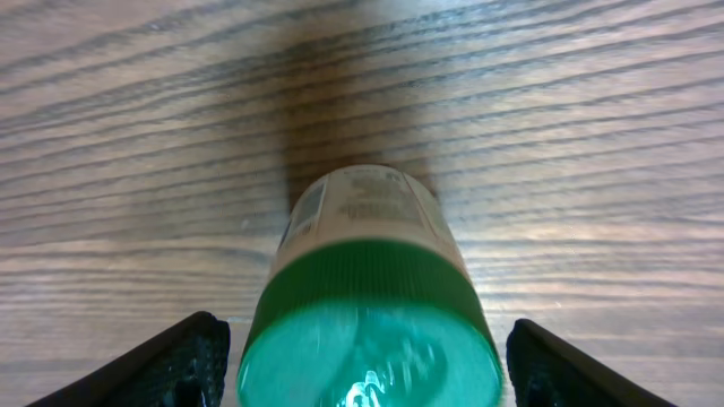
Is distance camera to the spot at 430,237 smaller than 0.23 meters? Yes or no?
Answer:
yes
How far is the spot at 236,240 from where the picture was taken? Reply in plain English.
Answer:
0.168 meters from the camera.
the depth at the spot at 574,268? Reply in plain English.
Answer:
The depth is 0.174 meters.
